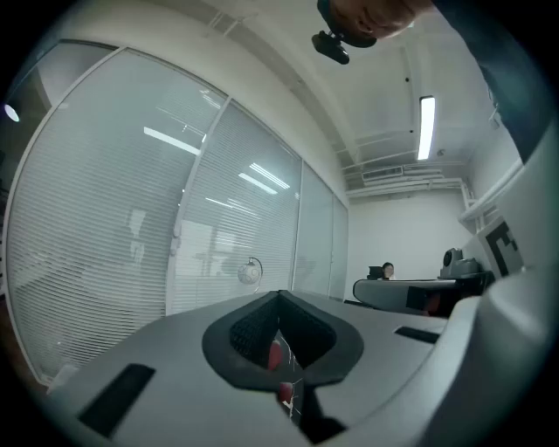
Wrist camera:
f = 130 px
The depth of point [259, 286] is 3 ft.
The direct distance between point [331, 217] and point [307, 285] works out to 4 ft.
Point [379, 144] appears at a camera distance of 7 ft.
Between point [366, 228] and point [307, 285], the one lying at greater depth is point [366, 228].
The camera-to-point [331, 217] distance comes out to 7 ft.
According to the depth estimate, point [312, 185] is 6 ft from the camera.
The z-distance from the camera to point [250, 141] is 3 ft.
